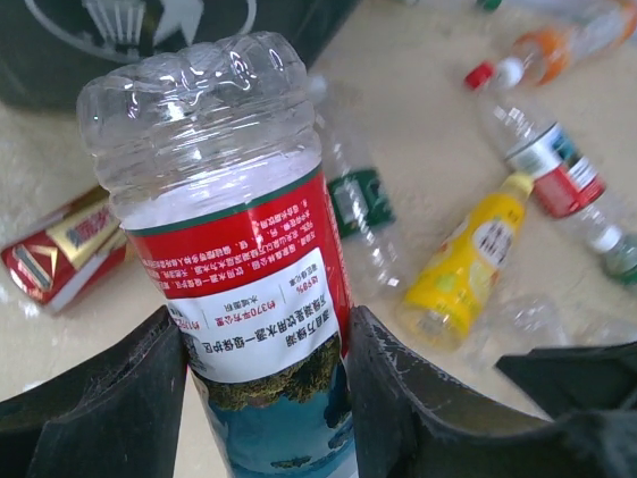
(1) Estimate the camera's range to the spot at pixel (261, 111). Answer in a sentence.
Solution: The spot at pixel (261, 111) sits about 105 millimeters away.
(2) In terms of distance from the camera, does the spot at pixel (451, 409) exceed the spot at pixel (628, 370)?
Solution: No
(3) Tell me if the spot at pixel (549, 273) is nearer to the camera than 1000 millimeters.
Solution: Yes
